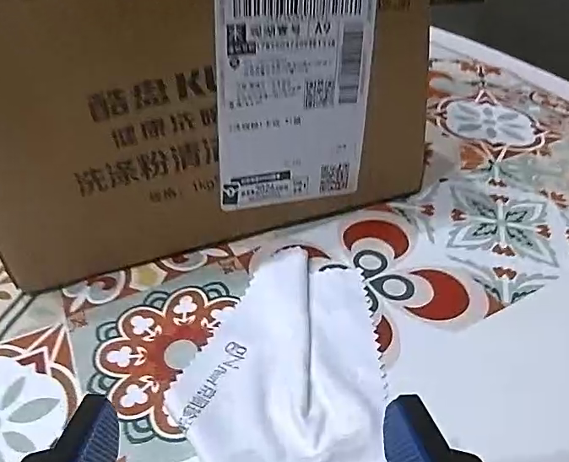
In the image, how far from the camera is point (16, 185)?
209 millimetres

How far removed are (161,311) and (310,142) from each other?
0.350ft

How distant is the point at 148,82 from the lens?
0.672 feet

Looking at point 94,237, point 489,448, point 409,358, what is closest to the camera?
point 489,448

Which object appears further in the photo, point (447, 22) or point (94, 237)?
point (447, 22)

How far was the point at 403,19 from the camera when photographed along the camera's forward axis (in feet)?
0.740

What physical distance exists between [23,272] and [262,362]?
131 mm

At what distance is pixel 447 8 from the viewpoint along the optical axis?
2.183m

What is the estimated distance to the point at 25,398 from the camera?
0.638 feet

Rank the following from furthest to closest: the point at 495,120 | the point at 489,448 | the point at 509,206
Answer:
1. the point at 495,120
2. the point at 509,206
3. the point at 489,448

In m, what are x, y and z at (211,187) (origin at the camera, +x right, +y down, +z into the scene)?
(-0.035, -0.021, 0.245)

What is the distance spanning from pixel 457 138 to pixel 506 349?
0.624 ft

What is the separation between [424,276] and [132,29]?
168mm

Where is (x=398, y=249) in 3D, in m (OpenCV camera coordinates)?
(0.057, 0.009, 0.256)

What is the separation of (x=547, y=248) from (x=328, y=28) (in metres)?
0.155

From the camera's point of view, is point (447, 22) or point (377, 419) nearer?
point (377, 419)

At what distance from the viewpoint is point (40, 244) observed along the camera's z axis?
0.231m

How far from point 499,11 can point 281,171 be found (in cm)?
47.5

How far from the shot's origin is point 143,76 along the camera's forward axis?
20.3 cm

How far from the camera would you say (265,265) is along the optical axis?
0.805ft

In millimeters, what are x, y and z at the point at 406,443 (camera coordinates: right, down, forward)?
(26, 44, 101)

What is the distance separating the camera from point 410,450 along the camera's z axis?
0.318 feet

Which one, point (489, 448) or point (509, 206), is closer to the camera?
point (489, 448)
